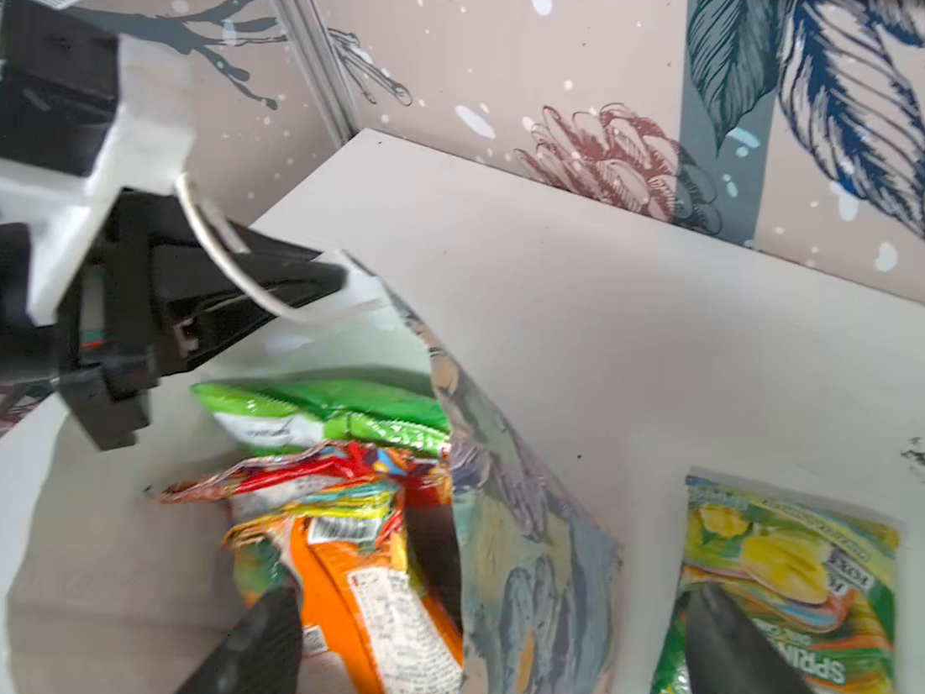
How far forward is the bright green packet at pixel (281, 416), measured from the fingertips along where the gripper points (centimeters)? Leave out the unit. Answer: 16.5
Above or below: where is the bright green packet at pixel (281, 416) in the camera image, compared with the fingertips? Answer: Above
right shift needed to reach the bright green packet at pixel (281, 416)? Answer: No
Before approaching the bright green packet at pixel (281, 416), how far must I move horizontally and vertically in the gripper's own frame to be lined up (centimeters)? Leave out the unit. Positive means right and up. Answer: -10.8, -9.3
